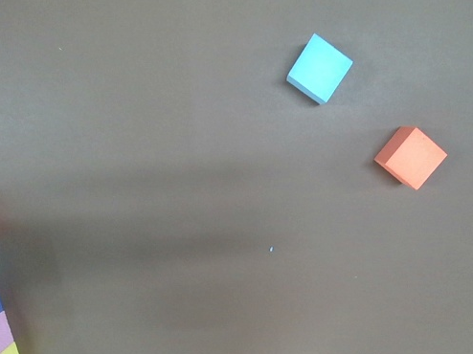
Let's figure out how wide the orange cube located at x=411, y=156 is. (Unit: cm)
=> I'd say 7.6 cm.
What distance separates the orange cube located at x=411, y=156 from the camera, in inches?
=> It's about 19.4 in away.
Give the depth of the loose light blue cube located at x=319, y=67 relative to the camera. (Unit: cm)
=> 46.2 cm or so.
